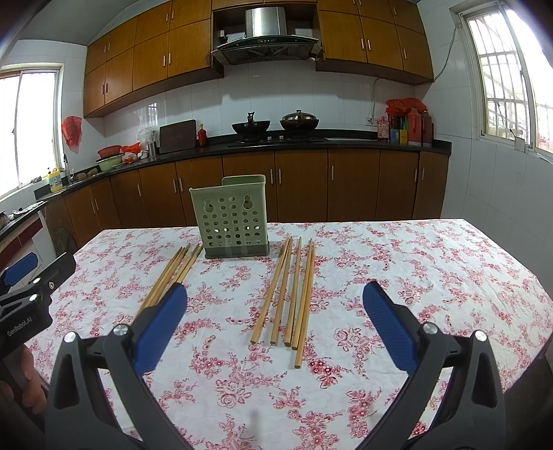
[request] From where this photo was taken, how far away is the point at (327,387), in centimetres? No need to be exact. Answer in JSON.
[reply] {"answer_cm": 17}
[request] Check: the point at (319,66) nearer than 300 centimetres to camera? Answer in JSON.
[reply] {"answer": true}
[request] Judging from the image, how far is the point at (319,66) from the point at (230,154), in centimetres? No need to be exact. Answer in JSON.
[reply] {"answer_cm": 117}
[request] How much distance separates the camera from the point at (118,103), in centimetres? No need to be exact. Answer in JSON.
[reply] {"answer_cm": 150}
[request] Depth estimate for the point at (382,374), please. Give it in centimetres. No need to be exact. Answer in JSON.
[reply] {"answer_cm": 17}
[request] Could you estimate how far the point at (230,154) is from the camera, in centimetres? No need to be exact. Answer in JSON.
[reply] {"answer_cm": 143}
